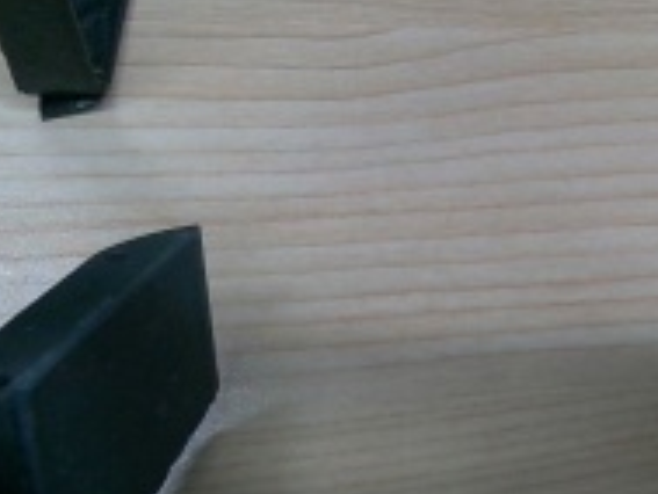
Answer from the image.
From the camera's viewpoint, the farther of the point at (123, 415) and the point at (398, 283) is the point at (398, 283).
The point at (210, 259) has a depth from the camera of 15.0 cm.
From the lens, the point at (74, 259) is about 15.0 cm away.
distance from the point at (398, 283) to the point at (123, 415) is roughly 7.2 cm
The point at (624, 120) sits 17.2 cm from the camera.
The range from the camera to the point at (624, 130) is 17.0 cm.
